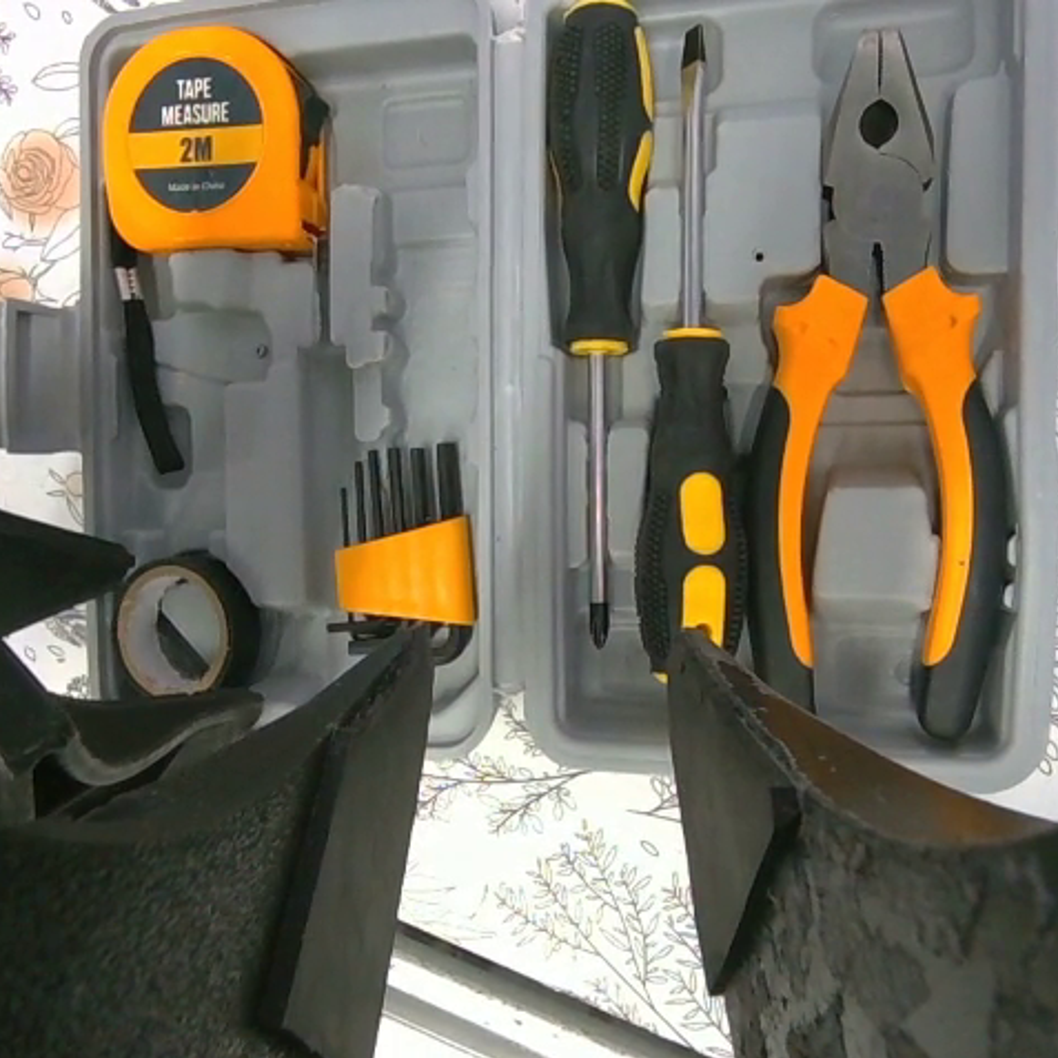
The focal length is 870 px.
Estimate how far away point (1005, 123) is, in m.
0.195
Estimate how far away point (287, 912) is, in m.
0.072
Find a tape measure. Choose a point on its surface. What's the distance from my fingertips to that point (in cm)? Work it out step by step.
Where the fingertips would meet: at (547, 651), depth ≈ 14.9 cm
Tape measure: at (216, 127), depth ≈ 22.8 cm
Ahead = object depth - fingertip depth = 22.8 - 14.9 = 7.9 cm
Right of the fingertips ≈ -8.8 cm
Down from the fingertips ≈ -12.8 cm
Total distance = √(ahead² + right² + down²) = √(7.9² + (-8.8)² + (-12.8)²) = 17.4 cm
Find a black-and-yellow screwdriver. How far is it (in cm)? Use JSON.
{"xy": [599, 72], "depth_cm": 20.2}
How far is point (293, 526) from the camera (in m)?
0.237
